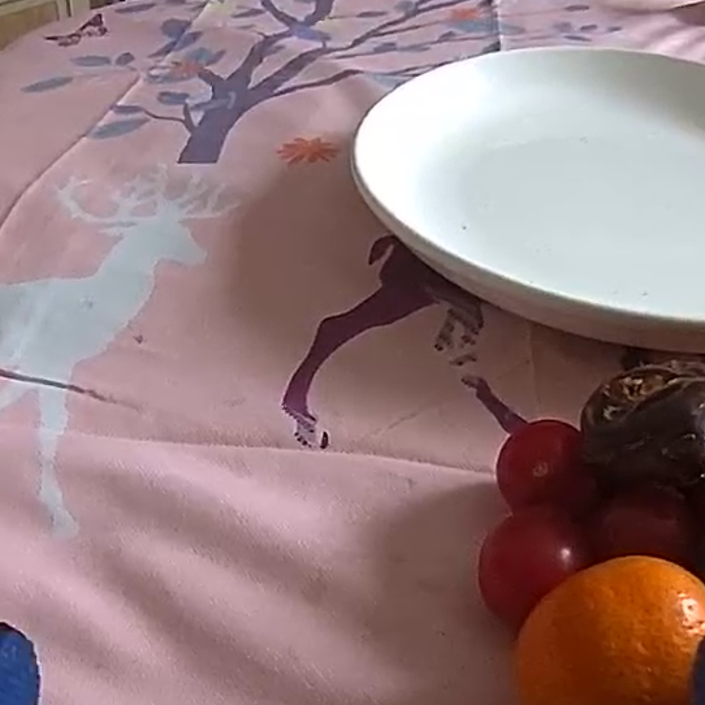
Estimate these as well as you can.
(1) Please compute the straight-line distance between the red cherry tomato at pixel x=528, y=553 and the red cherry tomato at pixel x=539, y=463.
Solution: The estimated distance from the red cherry tomato at pixel x=539, y=463 to the red cherry tomato at pixel x=528, y=553 is 28mm.
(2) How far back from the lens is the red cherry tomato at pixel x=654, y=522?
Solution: The camera sees the red cherry tomato at pixel x=654, y=522 at a depth of 186mm.
